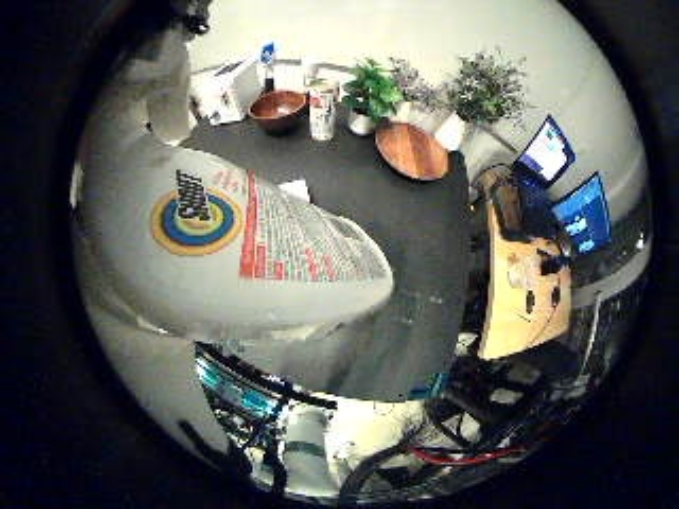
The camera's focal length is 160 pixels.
more remote of the surface at (283, 94) and the surface at (467, 100)	the surface at (283, 94)
straight-line distance the surface at (391, 143) to the surface at (293, 158)	299 mm
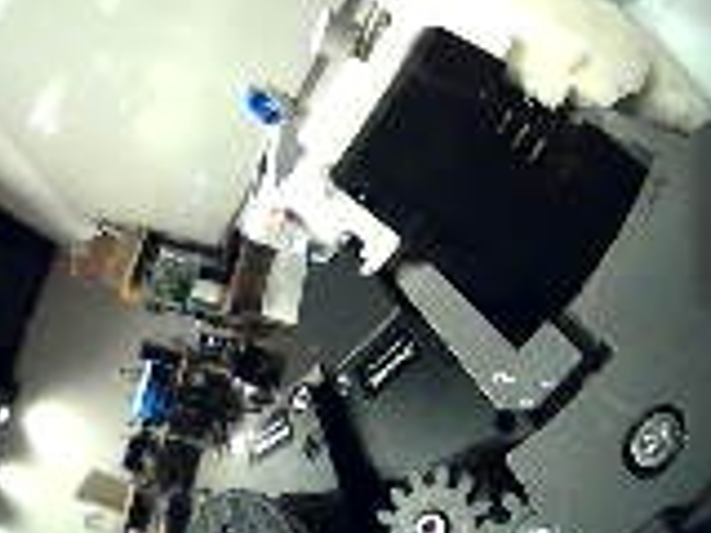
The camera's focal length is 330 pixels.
more remote of the surface at (153, 206) and the surface at (51, 339)	the surface at (51, 339)
straight-line distance the surface at (51, 339) to the surface at (2, 215)	2478 mm
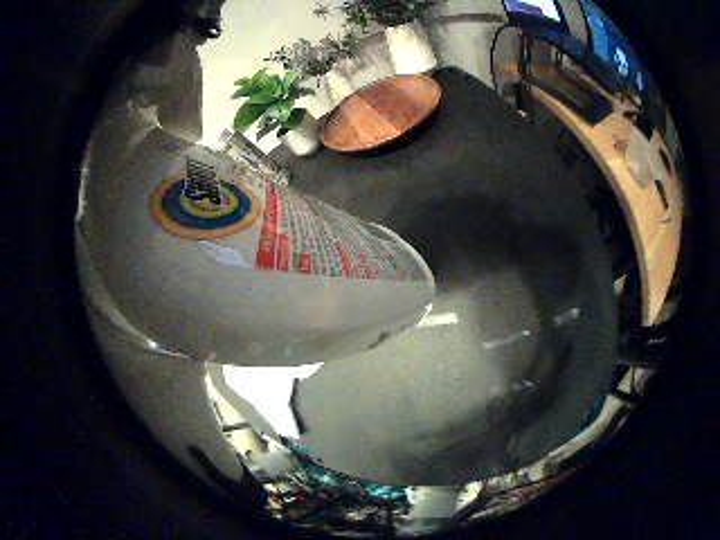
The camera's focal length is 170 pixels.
more remote of the surface at (518, 151) and the surface at (484, 91)	the surface at (484, 91)
straight-line distance the surface at (336, 97) to the surface at (361, 192)	299 mm
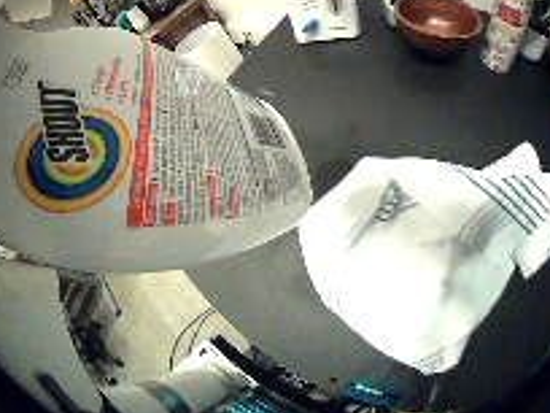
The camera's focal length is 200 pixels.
more remote of the surface at (279, 255) and the surface at (365, 214)	the surface at (279, 255)
straight-line distance the surface at (368, 130) to the surface at (306, 58)	242 mm
